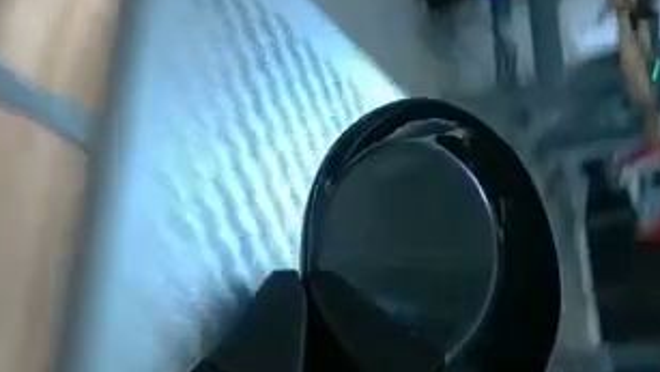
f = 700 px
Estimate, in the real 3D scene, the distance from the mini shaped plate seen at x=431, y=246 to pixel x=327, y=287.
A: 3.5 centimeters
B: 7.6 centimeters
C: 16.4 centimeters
B
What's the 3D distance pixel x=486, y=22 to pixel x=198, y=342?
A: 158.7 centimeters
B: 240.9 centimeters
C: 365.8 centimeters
C
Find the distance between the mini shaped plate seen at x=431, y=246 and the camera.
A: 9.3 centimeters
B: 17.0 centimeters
B
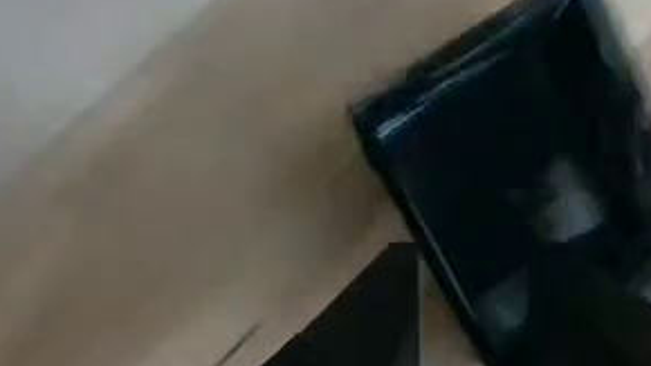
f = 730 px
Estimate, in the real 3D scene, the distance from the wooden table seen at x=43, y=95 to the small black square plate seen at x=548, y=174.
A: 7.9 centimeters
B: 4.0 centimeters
A
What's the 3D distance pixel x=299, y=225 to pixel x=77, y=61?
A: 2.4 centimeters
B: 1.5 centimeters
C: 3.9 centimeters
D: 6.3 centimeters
C
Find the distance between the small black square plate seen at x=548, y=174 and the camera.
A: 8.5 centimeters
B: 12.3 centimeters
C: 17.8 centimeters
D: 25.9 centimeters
B
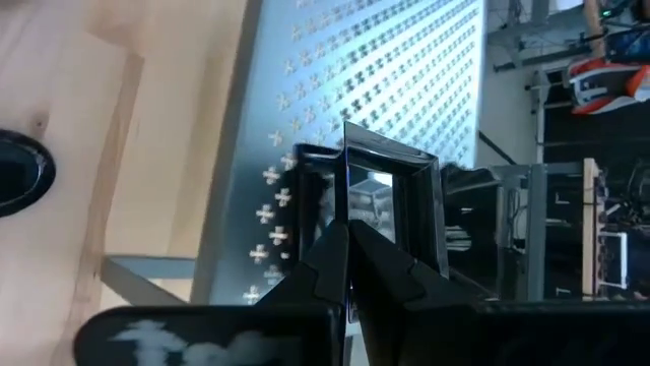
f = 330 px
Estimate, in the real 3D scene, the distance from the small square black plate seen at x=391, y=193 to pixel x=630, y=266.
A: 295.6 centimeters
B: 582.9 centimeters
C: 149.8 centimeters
A
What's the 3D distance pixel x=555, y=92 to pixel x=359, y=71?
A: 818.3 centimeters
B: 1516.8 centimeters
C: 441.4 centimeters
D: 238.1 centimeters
C
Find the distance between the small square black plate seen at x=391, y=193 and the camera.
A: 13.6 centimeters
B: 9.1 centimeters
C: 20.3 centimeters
A
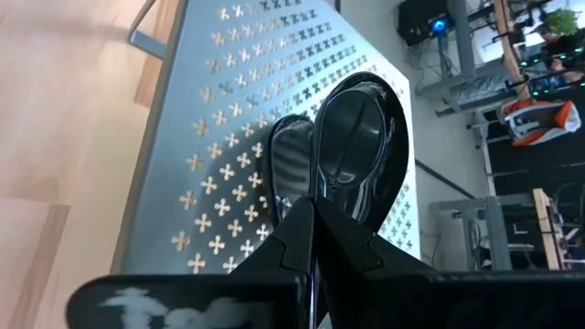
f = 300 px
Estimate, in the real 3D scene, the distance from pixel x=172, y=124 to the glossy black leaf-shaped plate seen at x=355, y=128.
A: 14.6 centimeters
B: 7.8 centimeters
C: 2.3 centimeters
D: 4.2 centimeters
B
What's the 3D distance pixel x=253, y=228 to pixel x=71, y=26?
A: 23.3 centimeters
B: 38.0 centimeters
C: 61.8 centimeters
A
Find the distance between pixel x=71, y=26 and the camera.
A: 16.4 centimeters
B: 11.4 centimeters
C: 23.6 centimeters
C
